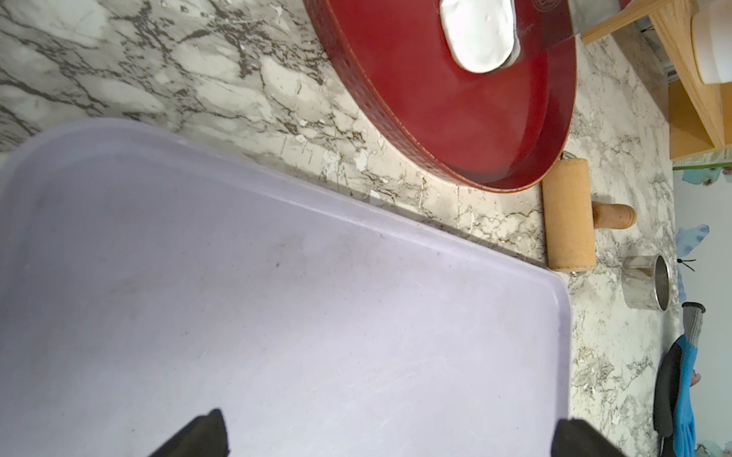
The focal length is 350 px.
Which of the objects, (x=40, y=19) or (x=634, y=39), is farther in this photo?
(x=634, y=39)

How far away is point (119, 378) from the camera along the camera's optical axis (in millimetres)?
137

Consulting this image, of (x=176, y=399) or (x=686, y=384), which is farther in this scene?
(x=686, y=384)

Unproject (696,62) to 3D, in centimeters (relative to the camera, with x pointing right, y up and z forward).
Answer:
(44.7, 21.1, 45.2)

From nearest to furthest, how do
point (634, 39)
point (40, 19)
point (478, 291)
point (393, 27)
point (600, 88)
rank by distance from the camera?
point (40, 19)
point (393, 27)
point (478, 291)
point (600, 88)
point (634, 39)

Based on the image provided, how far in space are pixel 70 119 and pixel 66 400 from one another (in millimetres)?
95

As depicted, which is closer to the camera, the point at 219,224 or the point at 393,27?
the point at 219,224

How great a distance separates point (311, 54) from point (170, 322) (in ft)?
0.475

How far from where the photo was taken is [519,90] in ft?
1.054

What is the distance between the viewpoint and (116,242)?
0.140 m

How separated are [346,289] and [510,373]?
0.169 m

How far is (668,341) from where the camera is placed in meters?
0.526

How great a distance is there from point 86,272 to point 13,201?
0.097ft

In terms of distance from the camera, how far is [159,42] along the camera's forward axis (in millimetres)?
158

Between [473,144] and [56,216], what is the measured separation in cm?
24.4

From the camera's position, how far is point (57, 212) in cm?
13.0

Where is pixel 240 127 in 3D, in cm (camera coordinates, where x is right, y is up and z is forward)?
(-5.9, 4.5, 17.4)

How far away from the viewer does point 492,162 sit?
284 millimetres

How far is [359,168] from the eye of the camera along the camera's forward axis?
0.696ft

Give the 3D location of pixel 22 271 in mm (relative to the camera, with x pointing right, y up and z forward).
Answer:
(-115, -14, 126)

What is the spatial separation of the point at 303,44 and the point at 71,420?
0.184 metres

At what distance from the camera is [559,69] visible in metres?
0.342

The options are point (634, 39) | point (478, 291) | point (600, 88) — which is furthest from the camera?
point (634, 39)
